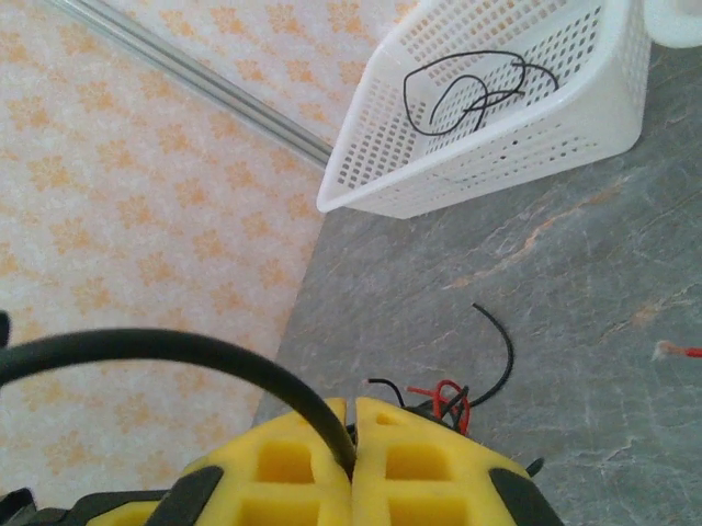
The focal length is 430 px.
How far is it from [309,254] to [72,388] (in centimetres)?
43.2

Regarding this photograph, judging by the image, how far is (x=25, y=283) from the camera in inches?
23.37

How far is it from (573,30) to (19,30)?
742 millimetres

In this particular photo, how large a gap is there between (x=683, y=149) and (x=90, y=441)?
2.495ft

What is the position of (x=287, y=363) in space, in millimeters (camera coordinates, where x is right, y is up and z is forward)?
(-101, -155, 639)

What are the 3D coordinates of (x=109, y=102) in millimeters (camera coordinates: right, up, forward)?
(-391, 249, 674)

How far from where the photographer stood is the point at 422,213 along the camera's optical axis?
48.4 cm

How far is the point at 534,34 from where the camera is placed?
1.480 ft

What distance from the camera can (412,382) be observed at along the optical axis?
39.9cm

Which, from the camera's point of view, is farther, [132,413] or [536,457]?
[132,413]

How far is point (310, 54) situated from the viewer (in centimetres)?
63.3

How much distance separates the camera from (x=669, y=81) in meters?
0.306

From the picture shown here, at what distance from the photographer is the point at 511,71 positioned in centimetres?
46.4

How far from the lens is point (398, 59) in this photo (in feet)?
1.835

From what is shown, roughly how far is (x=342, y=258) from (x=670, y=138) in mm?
426

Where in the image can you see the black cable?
(219, 357)

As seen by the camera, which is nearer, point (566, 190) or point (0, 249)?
point (566, 190)

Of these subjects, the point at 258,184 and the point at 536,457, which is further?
the point at 258,184
